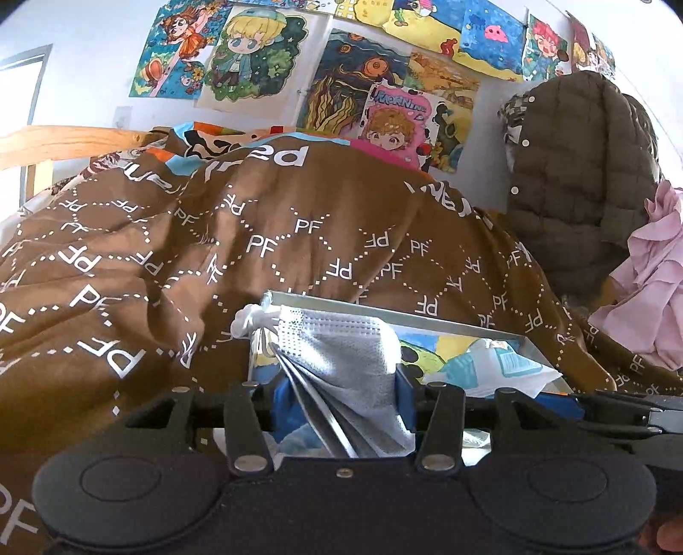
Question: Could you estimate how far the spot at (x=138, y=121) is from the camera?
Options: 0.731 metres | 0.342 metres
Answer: 0.731 metres

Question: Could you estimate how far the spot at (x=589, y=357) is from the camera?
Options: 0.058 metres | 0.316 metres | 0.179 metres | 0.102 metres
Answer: 0.316 metres

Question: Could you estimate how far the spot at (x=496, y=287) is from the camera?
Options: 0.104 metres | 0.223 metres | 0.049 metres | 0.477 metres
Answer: 0.477 metres

